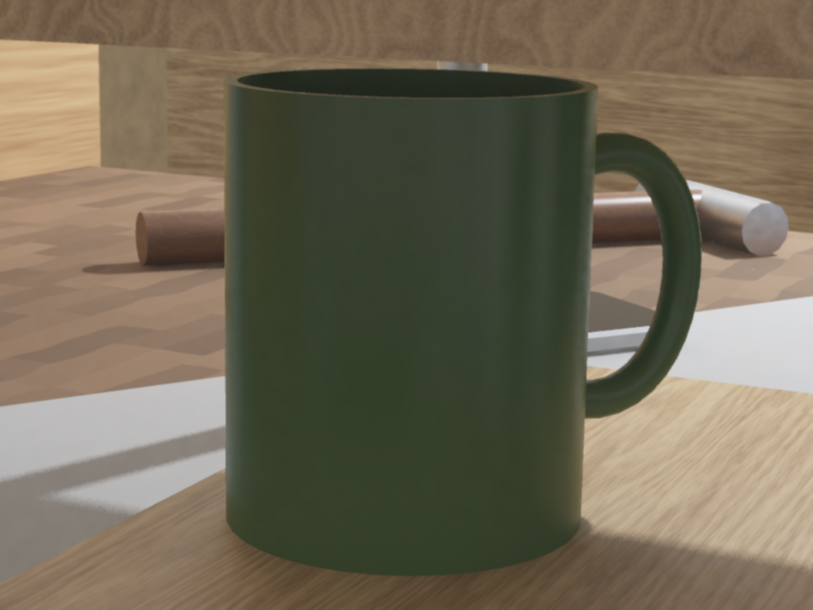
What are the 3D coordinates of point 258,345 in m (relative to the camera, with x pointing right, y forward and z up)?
(-0.033, 0.386, -0.009)

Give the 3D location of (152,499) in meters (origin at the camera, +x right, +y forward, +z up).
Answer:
(-0.068, 0.462, -0.052)

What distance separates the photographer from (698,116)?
438.7 centimetres

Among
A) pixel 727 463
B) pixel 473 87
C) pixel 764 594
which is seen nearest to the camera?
pixel 764 594

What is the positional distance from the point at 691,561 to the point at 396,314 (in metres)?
0.091

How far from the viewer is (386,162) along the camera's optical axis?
1.189 ft

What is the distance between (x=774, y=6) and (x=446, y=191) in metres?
0.145

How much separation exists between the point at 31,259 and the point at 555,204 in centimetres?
48.2

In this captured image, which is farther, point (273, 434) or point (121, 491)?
point (121, 491)

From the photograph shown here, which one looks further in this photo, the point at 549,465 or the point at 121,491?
the point at 121,491

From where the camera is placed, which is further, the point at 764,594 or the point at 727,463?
the point at 727,463

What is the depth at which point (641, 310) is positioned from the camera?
672 millimetres

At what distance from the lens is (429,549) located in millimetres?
380

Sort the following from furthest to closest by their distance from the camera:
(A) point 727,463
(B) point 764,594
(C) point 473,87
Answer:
(A) point 727,463 > (C) point 473,87 > (B) point 764,594

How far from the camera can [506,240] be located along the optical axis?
371 mm

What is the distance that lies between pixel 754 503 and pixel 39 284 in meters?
0.409

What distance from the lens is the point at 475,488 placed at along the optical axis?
380mm

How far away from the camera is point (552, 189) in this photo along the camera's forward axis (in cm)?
37.7

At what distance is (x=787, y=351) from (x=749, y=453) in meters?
0.175

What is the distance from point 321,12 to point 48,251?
0.603m

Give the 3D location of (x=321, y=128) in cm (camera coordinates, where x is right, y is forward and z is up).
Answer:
(-1.8, 36.5, 3.7)

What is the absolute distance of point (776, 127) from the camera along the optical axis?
4.251 metres

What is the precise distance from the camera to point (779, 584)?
380 mm
